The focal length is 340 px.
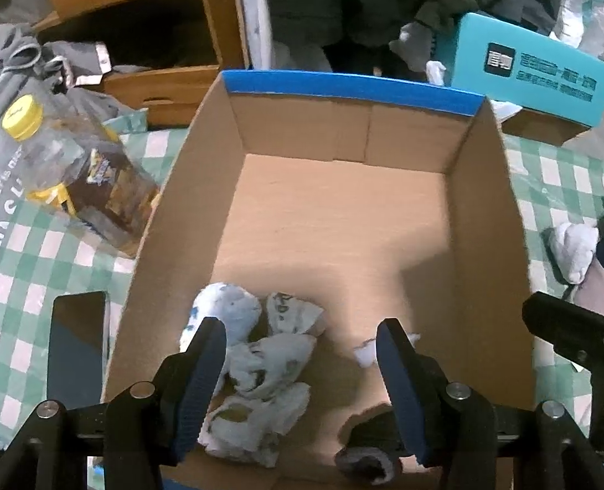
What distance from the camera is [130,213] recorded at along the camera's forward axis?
262 mm

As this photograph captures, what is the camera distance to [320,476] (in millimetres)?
219

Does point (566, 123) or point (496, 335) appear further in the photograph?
point (566, 123)

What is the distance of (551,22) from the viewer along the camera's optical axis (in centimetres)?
34.9

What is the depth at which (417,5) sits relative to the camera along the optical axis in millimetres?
443

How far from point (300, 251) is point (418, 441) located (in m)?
0.242

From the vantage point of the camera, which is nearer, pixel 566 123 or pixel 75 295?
pixel 75 295

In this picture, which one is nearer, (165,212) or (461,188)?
(165,212)

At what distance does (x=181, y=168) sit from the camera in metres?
0.225

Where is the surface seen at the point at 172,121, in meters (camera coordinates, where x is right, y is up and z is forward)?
(-0.348, 0.330, 0.823)

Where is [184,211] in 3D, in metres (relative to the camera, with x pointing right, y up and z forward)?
(-0.086, 0.024, 0.237)

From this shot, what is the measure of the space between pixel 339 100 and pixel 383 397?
0.244 meters

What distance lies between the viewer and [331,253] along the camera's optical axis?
0.301m

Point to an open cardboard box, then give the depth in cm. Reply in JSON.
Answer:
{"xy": [356, 207], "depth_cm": 31.9}

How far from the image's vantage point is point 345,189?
32.7 centimetres

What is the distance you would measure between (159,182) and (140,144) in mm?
69

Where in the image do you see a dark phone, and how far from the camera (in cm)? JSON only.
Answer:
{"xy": [74, 339], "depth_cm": 27.4}

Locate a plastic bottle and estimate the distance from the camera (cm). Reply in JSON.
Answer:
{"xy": [79, 173], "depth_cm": 20.0}

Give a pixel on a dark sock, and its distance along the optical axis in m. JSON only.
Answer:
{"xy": [370, 453], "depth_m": 0.186}

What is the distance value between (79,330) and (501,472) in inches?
14.44

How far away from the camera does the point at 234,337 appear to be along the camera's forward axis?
235 mm
